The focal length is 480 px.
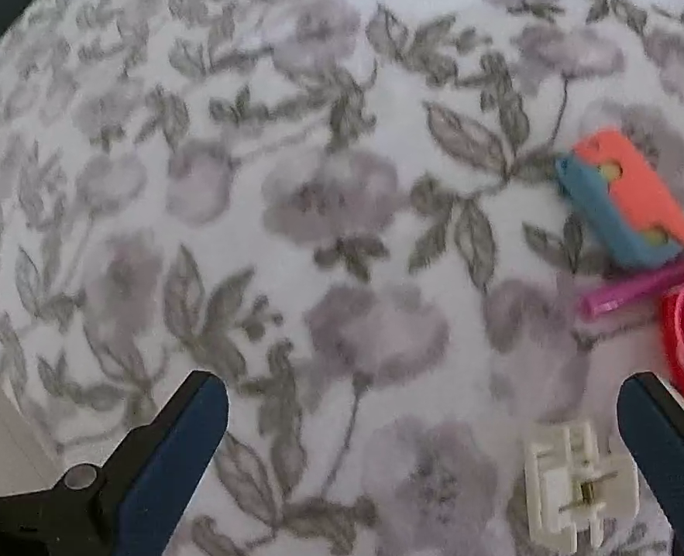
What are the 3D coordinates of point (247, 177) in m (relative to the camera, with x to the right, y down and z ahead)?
(-0.054, -0.055, 0.261)

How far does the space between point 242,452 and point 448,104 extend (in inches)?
8.23

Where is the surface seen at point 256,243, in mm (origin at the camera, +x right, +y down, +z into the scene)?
(-45, -17, 246)

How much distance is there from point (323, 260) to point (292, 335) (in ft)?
0.13

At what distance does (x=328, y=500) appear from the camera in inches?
7.77

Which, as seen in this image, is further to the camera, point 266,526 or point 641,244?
point 266,526

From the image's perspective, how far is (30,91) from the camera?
374 mm

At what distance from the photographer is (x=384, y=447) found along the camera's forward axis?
0.651ft

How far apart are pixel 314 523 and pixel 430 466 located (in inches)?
2.34

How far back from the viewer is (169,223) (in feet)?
0.87

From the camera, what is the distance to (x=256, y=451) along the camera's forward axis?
0.21 m

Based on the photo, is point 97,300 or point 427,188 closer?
point 427,188

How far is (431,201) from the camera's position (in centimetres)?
22.7

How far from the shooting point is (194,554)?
20.4 cm

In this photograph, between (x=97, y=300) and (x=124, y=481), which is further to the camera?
(x=97, y=300)

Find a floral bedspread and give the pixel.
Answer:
(297, 190)

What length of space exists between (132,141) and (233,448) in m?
0.21

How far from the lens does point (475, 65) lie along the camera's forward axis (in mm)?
247
